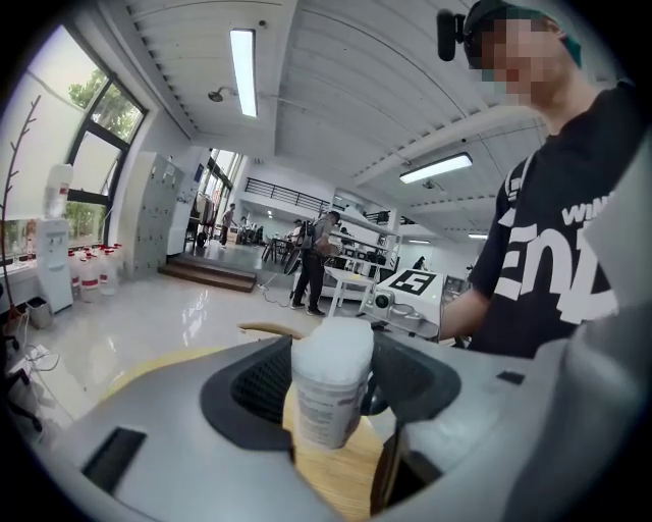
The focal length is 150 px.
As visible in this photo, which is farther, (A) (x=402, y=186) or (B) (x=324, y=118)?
(A) (x=402, y=186)

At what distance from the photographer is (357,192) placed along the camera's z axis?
3.60 m

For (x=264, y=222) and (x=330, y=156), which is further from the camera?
(x=264, y=222)

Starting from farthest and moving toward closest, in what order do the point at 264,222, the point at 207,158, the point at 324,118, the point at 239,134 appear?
the point at 264,222
the point at 207,158
the point at 239,134
the point at 324,118

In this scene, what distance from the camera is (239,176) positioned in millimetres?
3989

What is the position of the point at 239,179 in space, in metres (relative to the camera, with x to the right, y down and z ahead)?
(-2.730, -2.460, 4.010)

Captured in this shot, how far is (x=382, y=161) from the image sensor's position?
96.87 inches

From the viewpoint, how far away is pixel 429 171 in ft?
5.90

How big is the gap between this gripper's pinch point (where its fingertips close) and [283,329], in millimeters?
669

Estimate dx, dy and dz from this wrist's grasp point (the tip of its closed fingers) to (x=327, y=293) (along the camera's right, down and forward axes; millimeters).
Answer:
(-46, 687, 3296)

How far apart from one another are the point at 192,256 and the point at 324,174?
3428 mm

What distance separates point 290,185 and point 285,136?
7.099 ft

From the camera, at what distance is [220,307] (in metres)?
1.80

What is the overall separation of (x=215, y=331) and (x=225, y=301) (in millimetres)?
757

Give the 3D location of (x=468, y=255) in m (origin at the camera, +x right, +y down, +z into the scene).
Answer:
(4.612, -0.161, 4.092)

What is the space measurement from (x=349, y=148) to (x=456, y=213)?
3.25 meters

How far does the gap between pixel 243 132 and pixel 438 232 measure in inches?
229.29

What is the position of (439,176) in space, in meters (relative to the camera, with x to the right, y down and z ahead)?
(2.060, -1.560, 2.305)

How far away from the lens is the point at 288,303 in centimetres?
259.7

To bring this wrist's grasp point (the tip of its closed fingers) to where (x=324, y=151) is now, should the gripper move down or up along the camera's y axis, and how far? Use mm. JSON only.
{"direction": "up", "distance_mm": 2192}

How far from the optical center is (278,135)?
2.33m

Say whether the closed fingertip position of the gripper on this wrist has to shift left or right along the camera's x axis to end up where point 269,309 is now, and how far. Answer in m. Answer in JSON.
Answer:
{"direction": "left", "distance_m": 0.922}

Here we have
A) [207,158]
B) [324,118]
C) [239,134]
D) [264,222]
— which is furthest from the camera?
[264,222]

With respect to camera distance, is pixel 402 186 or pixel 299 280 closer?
pixel 299 280

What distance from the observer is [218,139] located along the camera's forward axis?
7.648 feet

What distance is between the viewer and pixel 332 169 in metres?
3.30

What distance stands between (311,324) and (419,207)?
4021mm
